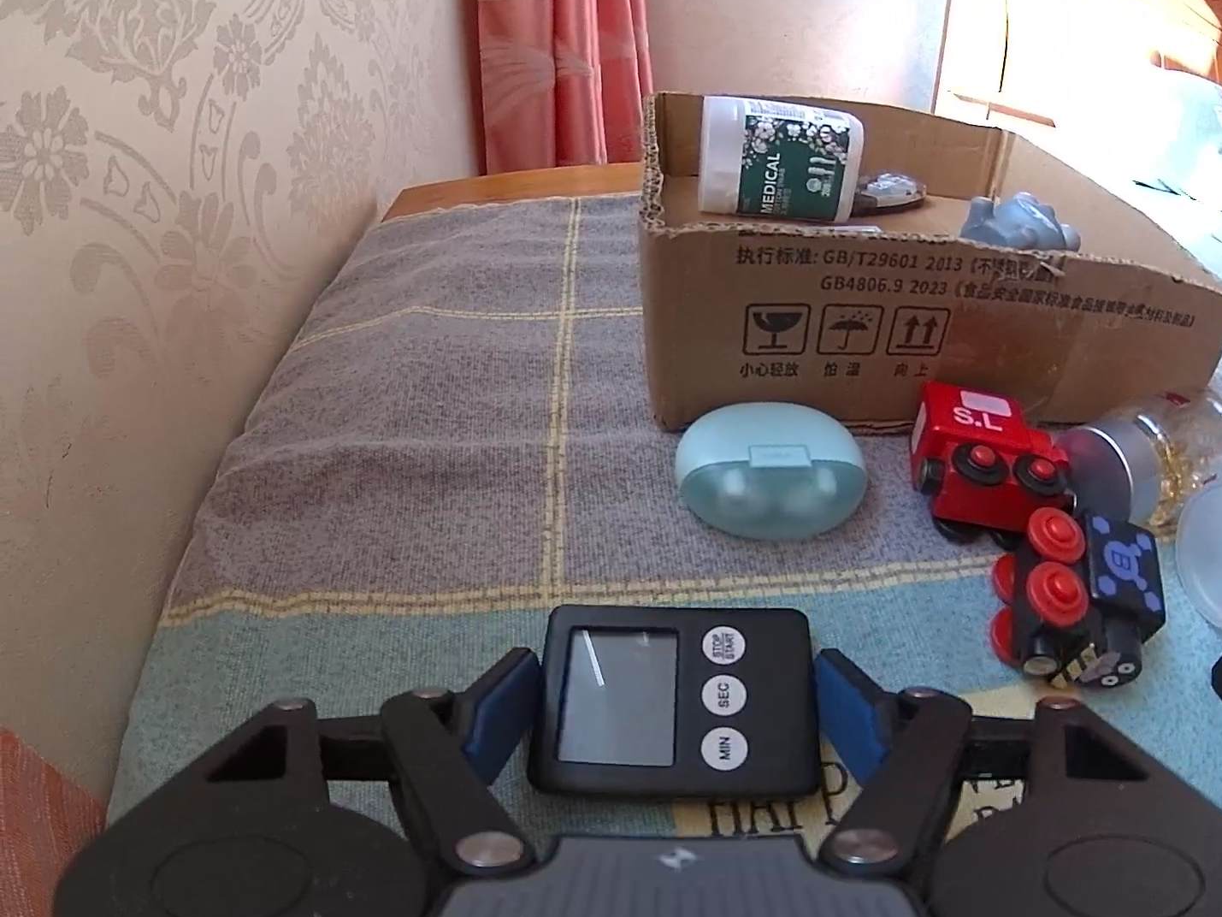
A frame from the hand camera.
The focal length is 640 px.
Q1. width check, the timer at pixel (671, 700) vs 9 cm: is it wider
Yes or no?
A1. No

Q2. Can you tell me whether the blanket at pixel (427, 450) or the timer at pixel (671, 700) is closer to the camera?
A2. The timer

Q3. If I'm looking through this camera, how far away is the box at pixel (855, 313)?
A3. About 18.6 cm

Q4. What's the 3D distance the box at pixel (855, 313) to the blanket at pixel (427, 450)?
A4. About 14.7 cm

